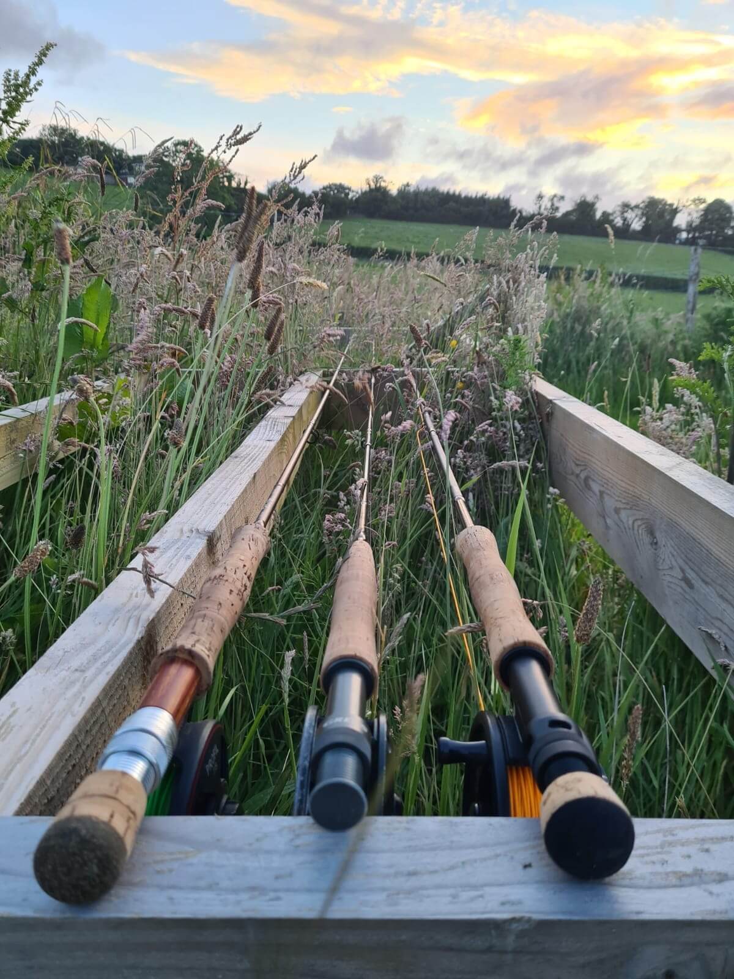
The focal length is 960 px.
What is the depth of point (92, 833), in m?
0.343
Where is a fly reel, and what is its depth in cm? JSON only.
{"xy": [509, 762], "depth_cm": 43.8}
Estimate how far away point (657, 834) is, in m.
0.385
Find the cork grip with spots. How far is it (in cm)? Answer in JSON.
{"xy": [219, 604], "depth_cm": 51.2}
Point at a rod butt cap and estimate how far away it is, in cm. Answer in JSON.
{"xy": [585, 826], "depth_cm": 35.5}
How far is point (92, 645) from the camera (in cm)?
50.8
